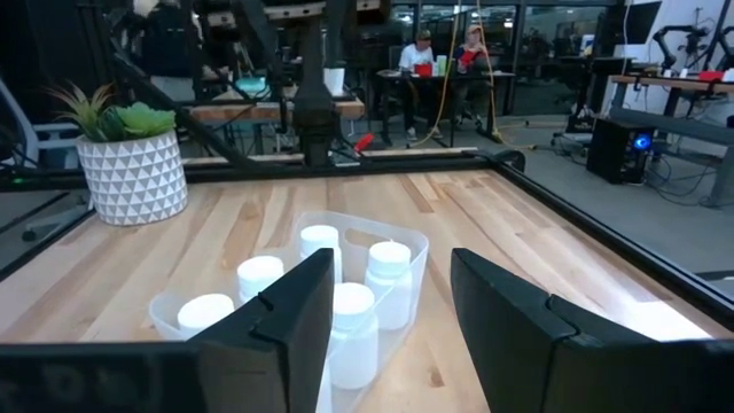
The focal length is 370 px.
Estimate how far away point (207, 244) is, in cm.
49.4
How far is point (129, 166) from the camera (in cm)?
51.7
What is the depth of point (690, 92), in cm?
292.0
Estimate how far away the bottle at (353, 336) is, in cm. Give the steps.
Actual span: about 7.4 cm
Edge pixels: (353, 283), (353, 389)
Span in the image = 389 - 283 = 106 px
Distance = focal length * actual span / span in the image = 370 * 7.4 / 106 = 25.8 cm
